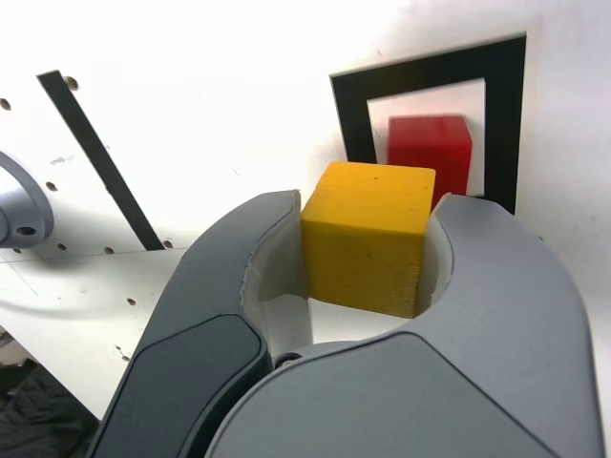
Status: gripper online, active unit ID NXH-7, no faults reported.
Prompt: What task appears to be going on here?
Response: A gripper seems to be moving a yellow cube, perhaps to place it on or near the red one.

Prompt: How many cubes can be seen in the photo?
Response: Two cubes

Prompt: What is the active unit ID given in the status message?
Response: NXH-7

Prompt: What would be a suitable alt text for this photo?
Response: A grey gripper holds a yellow cube over a white surface, near a red cube inside a black outline.

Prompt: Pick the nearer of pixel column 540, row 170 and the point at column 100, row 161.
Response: Pixel column 540, row 170 is closer.

